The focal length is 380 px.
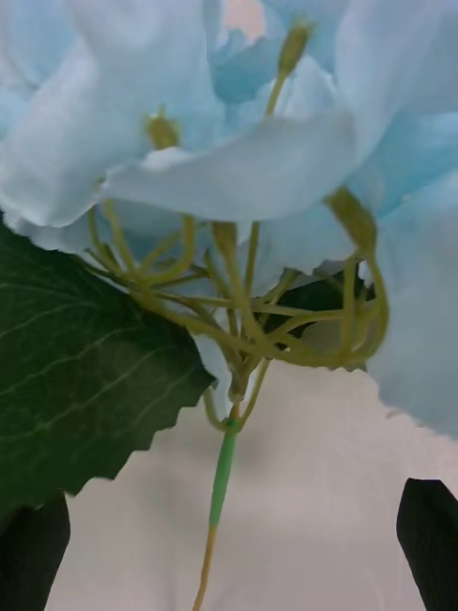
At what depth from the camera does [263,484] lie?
0.517ft

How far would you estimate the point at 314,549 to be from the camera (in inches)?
6.38

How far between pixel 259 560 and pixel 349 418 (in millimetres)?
77

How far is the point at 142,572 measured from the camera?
0.554 feet

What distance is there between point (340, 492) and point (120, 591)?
112 mm

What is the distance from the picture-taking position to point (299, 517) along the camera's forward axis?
0.524ft

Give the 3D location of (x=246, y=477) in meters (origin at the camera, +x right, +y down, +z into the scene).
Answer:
(0.009, 0.072, 0.158)

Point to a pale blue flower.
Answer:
(248, 144)

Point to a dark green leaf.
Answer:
(77, 382)

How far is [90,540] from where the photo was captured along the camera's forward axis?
167 millimetres

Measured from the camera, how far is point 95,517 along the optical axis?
0.541 ft

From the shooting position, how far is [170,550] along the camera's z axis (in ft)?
0.55

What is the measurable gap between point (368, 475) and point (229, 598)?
8.6 centimetres

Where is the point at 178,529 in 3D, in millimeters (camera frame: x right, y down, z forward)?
(-20, 98, 164)

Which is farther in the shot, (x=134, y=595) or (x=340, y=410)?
(x=134, y=595)

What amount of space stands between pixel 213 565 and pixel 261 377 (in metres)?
0.09

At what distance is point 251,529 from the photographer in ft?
0.53
